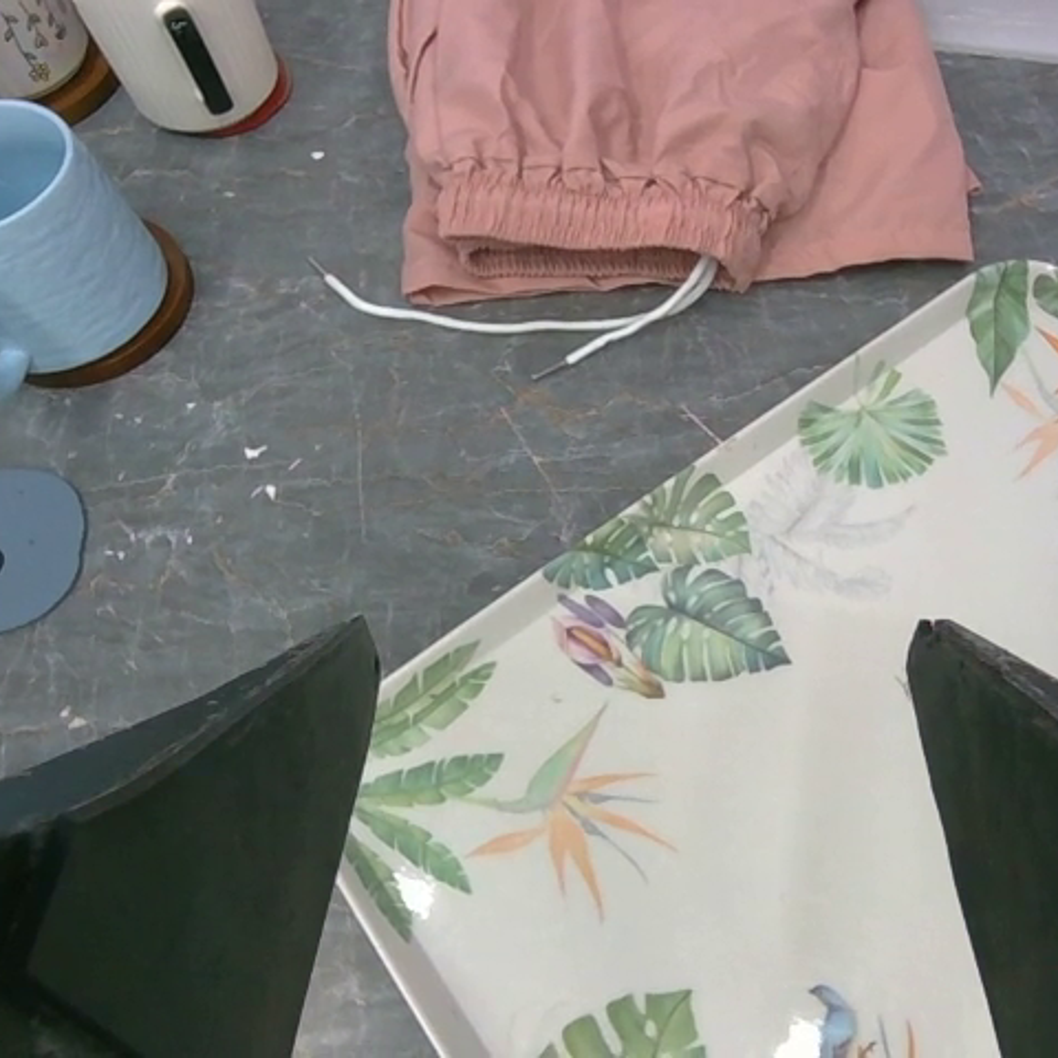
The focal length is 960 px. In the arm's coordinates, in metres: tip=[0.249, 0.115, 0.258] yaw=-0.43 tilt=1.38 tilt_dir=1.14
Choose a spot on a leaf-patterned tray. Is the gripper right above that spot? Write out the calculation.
Leaf-patterned tray: at (644, 880)
Spot straight below the gripper: (658, 874)
Offset right in the picture ≈ -0.005 m
Offset up in the picture ≈ -0.002 m
Picture right, in the arm's axes = (cos(yaw), sin(yaw)) = (cos(-0.43), sin(-0.43)) = (0.909, -0.417)
Picture up, in the arm's axes = (-sin(yaw), cos(yaw)) = (0.417, 0.909)
Move = offset right × picture right + offset up × picture up = -0.005 × (0.909, -0.417) + (-0.002) × (0.417, 0.909) = (-0.005, 0.000) m
Target = tip + move = (0.249, 0.115) + (-0.005, 0.000) = (0.244, 0.115) m
Distance to move = √((-0.005)² + 0.000²) = 0.005 m
Lined up (within 0.02 m)? 0.005 < 0.02, so yes
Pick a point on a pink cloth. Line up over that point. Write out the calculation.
Pink cloth: at (644, 133)
Spot straight below the gripper: (658, 874)
Offset right in the picture ≈ -0.003 m
Offset up in the picture ≈ 0.345 m
Picture right, in the arm's axes = (cos(yaw), sin(yaw)) = (cos(-0.43), sin(-0.43)) = (0.909, -0.417)
Picture up, in the arm's axes = (-sin(yaw), cos(yaw)) = (0.417, 0.909)
Move = offset right × picture right + offset up × picture up = -0.003 × (0.909, -0.417) + 0.345 × (0.417, 0.909) = (0.141, 0.315) m
Target = tip + move = (0.249, 0.115) + (0.141, 0.315) = (0.390, 0.430) m
Distance to move = √(0.141² + 0.315²) = 0.345 m
Lined up already (within 0.02 m)? 0.345 ≥ 0.02, so no
